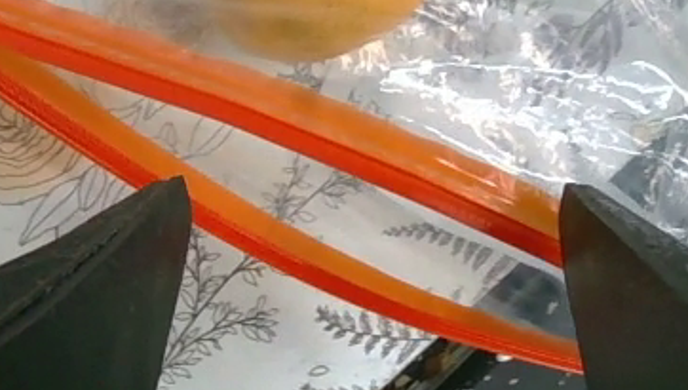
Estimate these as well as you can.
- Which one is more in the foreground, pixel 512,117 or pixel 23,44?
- pixel 23,44
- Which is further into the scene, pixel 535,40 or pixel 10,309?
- pixel 535,40
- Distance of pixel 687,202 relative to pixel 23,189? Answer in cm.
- ~20.3 centimetres
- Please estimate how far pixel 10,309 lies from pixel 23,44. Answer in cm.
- ~9.2 centimetres
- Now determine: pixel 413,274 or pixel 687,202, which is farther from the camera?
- pixel 687,202
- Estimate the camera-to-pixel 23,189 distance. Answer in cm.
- ~19.6 centimetres
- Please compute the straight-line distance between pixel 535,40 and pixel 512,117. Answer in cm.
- ~2.6 centimetres
